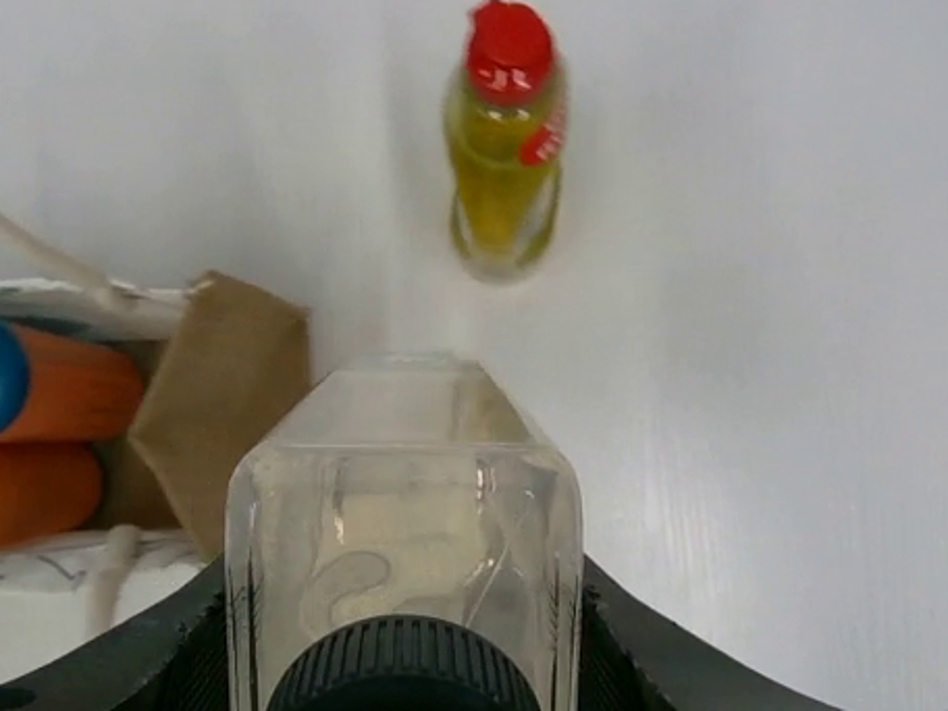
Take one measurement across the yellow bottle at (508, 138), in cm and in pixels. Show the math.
Real size ~ 4.5 cm
Edge pixels: (445, 138), (564, 138)
Size in pixels = 564 - 445 = 119 px
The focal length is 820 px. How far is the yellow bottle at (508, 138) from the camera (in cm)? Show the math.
Depth = focal length * real size / size in pixels = 820 * 4.5 / 119 = 31.0 cm
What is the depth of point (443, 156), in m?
0.463
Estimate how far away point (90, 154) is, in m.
0.480
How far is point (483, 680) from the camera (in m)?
0.090
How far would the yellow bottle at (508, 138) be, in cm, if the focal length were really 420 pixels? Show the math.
Depth = focal length * real size / size in pixels = 420 * 4.5 / 119 = 15.9 cm
